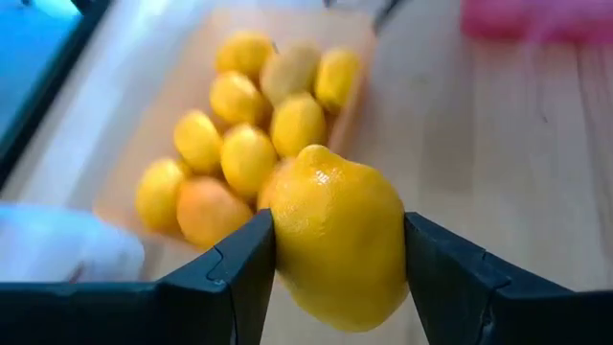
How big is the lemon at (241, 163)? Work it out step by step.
Physical span ≈ 5.8 cm
Endpoints: (228, 183), (263, 132)
Span in pixels = √((263 − 228)² + (183 − 132)²) = 62 px
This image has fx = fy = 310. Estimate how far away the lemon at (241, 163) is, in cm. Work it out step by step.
Depth = focal length × physical span / span in pixels = 310 × 5.8 / 62 = 29.0 cm
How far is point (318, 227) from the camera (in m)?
0.097
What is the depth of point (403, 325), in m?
0.243
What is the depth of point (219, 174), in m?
0.289
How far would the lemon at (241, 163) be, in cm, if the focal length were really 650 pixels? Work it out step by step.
Depth = focal length × physical span / span in pixels = 650 × 5.8 / 62 = 60.8 cm
